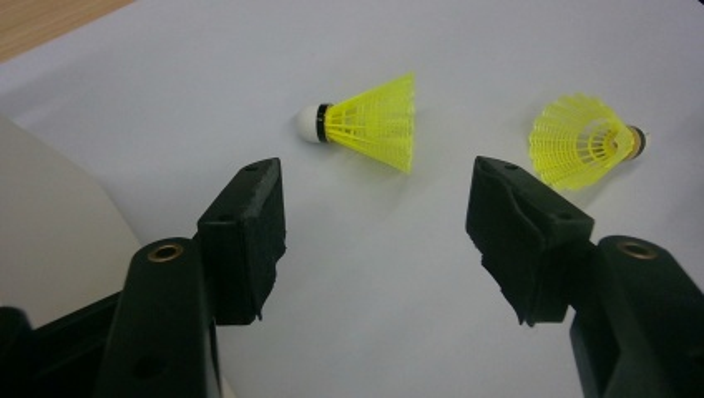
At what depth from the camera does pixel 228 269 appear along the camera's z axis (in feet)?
0.25

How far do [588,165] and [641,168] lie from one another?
58mm

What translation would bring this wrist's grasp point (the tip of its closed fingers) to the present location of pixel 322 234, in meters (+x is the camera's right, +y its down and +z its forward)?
(-0.025, 0.029, 0.138)

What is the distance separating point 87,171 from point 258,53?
0.489ft

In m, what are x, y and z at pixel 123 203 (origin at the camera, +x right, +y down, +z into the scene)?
(-0.153, 0.003, 0.239)

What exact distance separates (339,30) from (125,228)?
0.22 meters

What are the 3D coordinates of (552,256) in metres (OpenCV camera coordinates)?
(0.042, 0.012, 0.075)

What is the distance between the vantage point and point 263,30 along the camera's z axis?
29.1cm

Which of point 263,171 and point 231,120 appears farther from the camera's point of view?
point 231,120

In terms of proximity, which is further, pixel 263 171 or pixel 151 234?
pixel 151 234

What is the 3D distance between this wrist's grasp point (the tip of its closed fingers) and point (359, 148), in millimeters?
131

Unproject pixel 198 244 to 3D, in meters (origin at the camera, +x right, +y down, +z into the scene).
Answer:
(-0.032, 0.010, 0.075)

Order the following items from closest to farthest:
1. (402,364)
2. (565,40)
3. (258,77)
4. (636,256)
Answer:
(636,256), (402,364), (258,77), (565,40)

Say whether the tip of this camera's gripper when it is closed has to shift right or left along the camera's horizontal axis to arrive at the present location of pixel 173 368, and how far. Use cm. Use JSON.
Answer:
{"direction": "left", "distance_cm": 2.9}

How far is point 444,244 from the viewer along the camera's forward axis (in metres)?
0.25

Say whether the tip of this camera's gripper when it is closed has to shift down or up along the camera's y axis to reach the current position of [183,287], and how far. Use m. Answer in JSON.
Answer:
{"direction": "down", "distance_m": 0.020}

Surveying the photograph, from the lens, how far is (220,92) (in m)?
0.27

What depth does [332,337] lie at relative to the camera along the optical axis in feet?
0.74

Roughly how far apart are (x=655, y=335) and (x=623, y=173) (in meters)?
0.28

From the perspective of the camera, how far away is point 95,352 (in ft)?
0.21

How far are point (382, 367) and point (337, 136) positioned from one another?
150 mm

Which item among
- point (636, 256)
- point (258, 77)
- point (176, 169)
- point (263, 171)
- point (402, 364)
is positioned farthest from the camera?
point (258, 77)

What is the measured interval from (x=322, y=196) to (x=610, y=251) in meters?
0.20

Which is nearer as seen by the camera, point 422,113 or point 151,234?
point 151,234

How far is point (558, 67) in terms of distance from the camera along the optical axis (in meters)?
0.30

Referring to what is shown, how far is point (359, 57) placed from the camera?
29.1 cm

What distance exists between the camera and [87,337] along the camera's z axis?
6.6 cm
